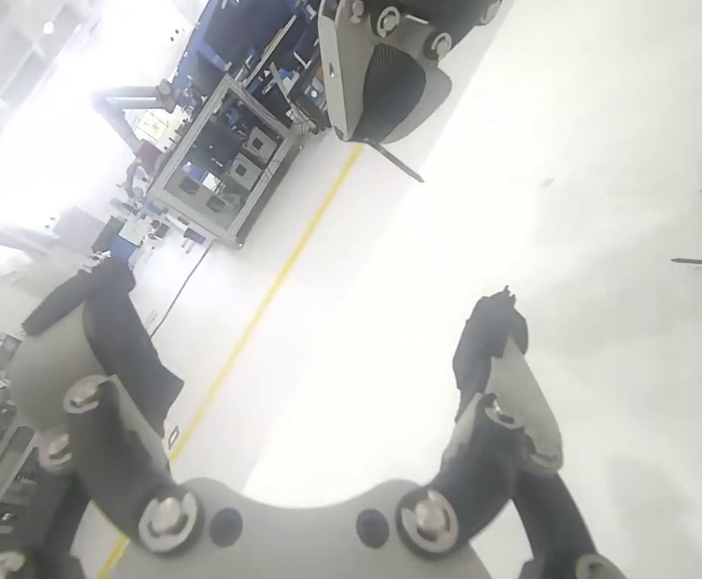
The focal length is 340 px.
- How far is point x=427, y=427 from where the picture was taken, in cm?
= 29.9
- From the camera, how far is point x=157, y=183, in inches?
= 104.2
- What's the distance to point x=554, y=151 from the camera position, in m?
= 0.354
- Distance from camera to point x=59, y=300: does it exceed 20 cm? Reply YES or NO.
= NO.
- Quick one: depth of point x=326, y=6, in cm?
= 13.2
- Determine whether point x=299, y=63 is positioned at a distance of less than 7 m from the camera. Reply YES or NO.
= YES.
